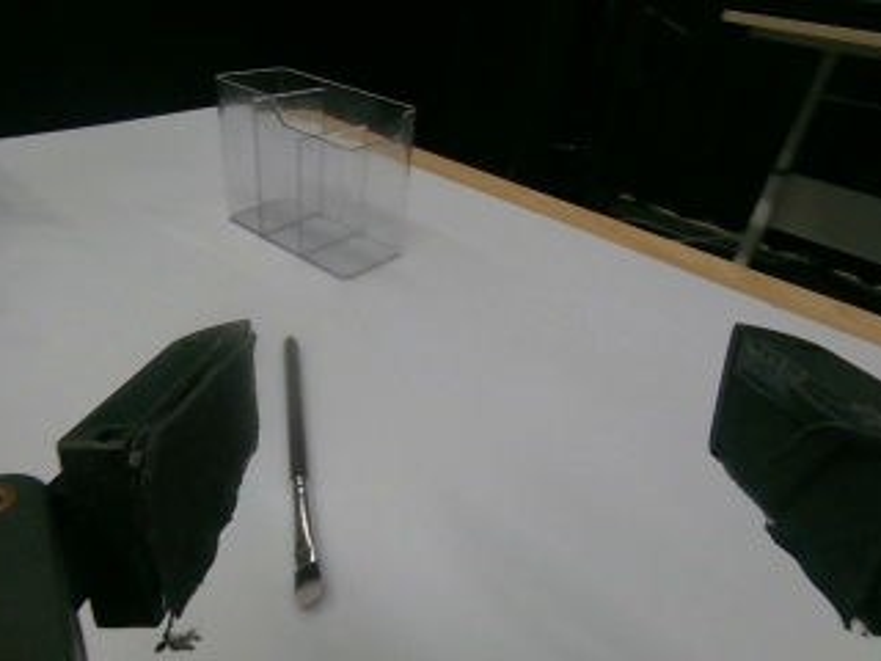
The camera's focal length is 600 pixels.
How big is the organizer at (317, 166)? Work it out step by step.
Real span: about 12.6 cm
Edge pixels: (300, 256), (317, 78)
Span in pixels = sqrt((317 - 300)^2 + (256 - 78)^2) = 179 px
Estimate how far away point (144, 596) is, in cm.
6.6
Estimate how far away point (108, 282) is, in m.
0.356
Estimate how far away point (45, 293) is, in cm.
34.1
